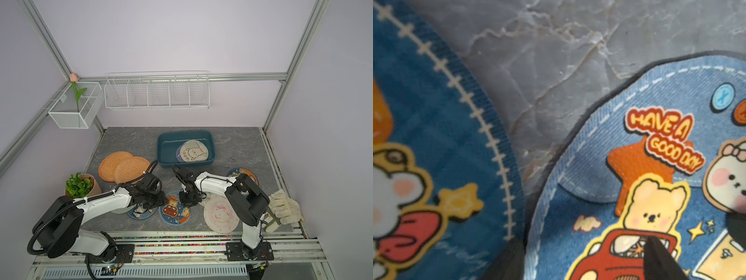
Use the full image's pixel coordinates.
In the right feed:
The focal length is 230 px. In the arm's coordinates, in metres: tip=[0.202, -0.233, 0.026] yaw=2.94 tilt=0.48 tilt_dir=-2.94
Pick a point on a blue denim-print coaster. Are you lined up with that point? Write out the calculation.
Blue denim-print coaster: pixel (657, 143)
Where the gripper would land: (567, 232)
Offset right in the image ≈ 0.044 m
Offset up in the image ≈ 0.034 m
Image right, in the arm's axes = (cos(yaw), sin(yaw)) = (cos(2.94), sin(2.94)) = (-0.980, 0.200)
Image up, in the arm's axes = (-sin(yaw), cos(yaw)) = (-0.200, -0.980)
Move = offset right * image right + offset up * image up = 0.044 * (-0.980, 0.200) + 0.034 * (-0.200, -0.980) = (-0.050, -0.025) m
Goal = tip + move = (0.202, -0.233) + (-0.050, -0.025) = (0.152, -0.258) m
Length of the move = sqrt((-0.050)^2 + (-0.025)^2) = 0.056 m
Lined up (within 0.02 m)? 0.056 >= 0.02, so no
